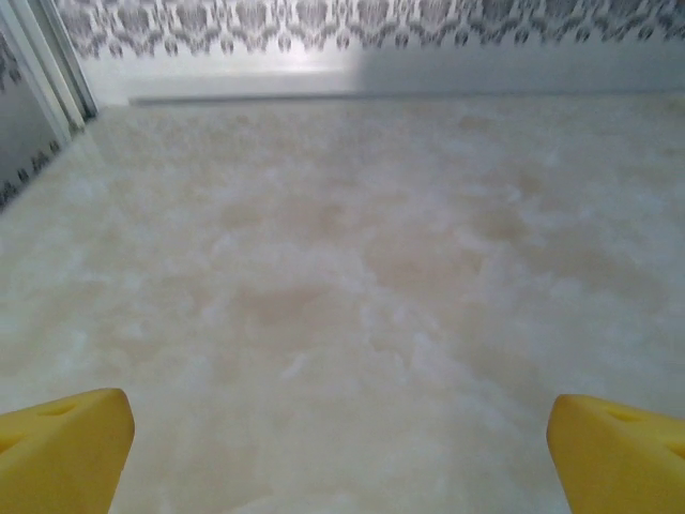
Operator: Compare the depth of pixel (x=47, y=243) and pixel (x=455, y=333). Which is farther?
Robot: Pixel (x=47, y=243).
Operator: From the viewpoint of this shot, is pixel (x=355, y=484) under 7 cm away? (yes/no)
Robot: No.
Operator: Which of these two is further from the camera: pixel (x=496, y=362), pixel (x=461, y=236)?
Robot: Pixel (x=461, y=236).
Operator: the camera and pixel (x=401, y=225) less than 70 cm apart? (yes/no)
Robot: Yes.
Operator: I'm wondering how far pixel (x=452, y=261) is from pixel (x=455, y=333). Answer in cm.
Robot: ~5 cm.
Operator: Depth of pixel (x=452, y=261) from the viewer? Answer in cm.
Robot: ~25 cm.
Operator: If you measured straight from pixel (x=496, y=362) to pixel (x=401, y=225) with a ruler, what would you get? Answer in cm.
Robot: ~11 cm.
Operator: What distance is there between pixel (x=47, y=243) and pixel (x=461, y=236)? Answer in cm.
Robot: ~27 cm.
